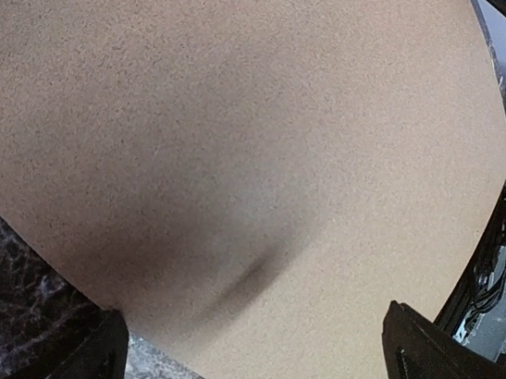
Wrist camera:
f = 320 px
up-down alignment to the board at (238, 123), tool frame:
up 2.1 inches
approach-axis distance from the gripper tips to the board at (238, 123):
1.8 inches
